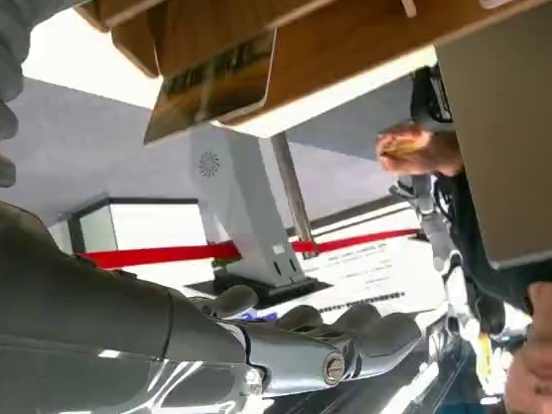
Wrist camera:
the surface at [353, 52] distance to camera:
0.18 metres
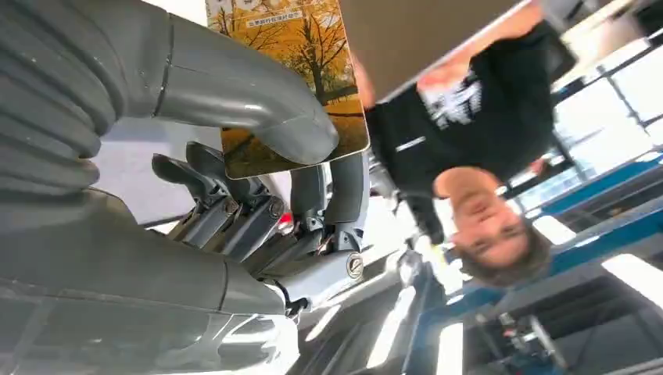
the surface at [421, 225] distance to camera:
1.95 metres
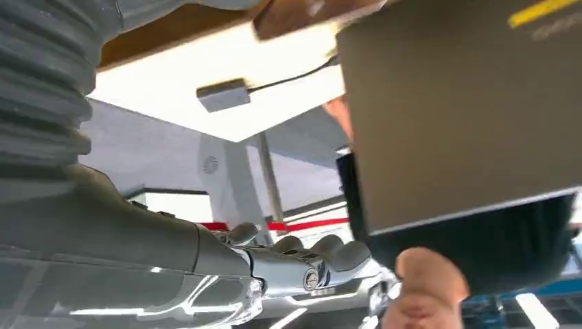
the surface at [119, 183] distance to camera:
2.92 metres
